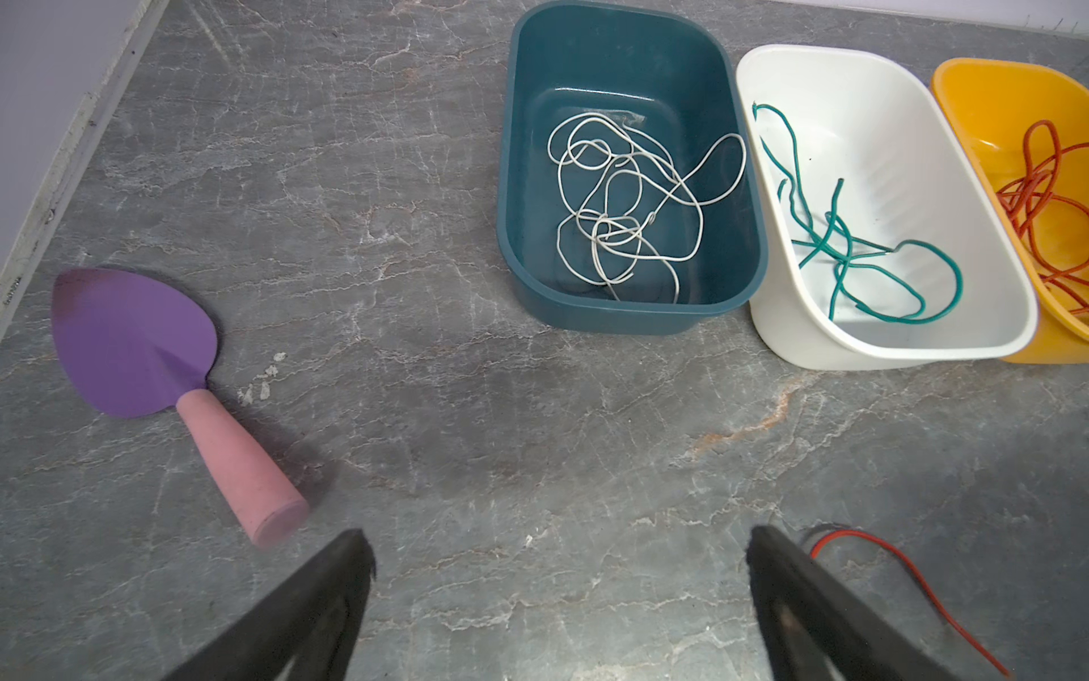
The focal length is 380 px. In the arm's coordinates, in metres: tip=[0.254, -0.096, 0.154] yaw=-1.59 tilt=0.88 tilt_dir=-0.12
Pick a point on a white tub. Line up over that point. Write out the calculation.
White tub: at (883, 118)
Spot straight below the gripper: (519, 531)
Error right in the image ≈ 0.300 m
Error up in the image ≈ 0.295 m
Image right, in the arm's axes = (cos(yaw), sin(yaw)) = (cos(-1.59), sin(-1.59)) = (-0.019, -1.000)
Image up, in the arm's axes = (-sin(yaw), cos(yaw)) = (1.000, -0.019)
Move = error right × image right + error up × image up = 0.300 × (-0.019, -1.000) + 0.295 × (1.000, -0.019) = (0.289, -0.306) m
New position = tip + move = (0.254, -0.096) + (0.289, -0.306) = (0.543, -0.402) m
Length of the move = √(0.289² + (-0.306)²) = 0.421 m
Already lined up (within 0.02 m)? 0.421 ≥ 0.02, so no
